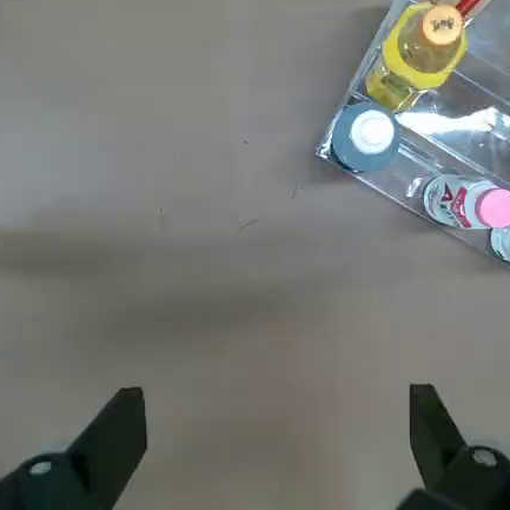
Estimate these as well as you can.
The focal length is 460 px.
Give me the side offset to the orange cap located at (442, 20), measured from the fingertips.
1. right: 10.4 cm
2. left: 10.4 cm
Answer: 1
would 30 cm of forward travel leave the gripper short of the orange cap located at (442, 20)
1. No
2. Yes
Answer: 1
